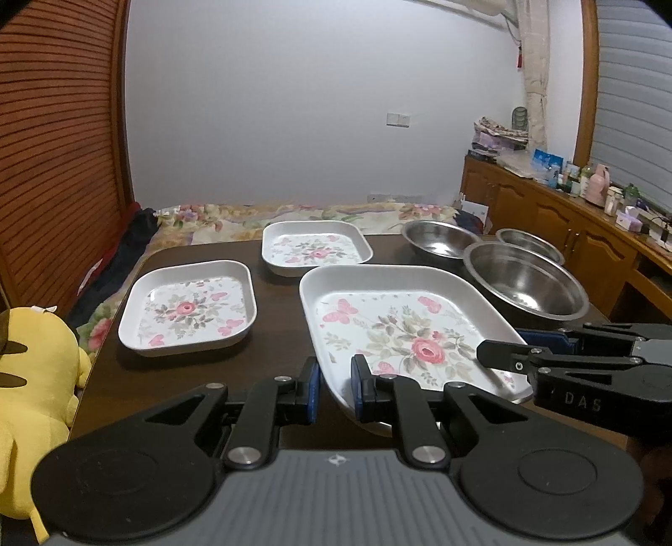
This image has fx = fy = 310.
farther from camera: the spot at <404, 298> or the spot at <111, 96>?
the spot at <111, 96>
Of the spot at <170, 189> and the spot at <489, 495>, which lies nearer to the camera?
the spot at <489, 495>
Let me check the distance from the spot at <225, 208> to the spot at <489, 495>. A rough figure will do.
~144 centimetres
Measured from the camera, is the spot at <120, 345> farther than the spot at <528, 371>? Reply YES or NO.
YES
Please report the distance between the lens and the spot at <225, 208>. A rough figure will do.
~131 centimetres
